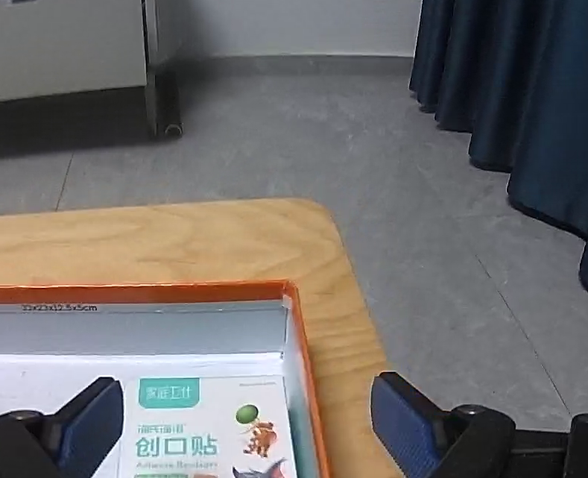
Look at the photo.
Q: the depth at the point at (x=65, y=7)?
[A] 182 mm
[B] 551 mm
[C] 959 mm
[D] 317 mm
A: [C]
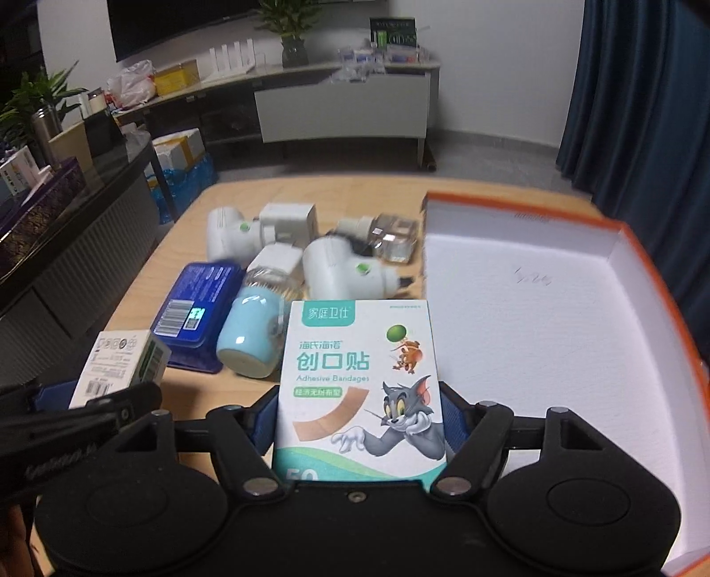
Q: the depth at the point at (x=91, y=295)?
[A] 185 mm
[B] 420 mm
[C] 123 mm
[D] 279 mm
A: [B]
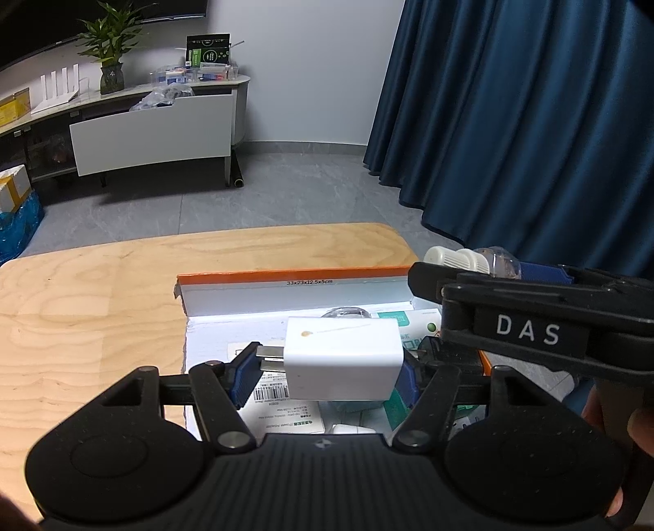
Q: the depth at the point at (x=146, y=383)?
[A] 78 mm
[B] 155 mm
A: [A]
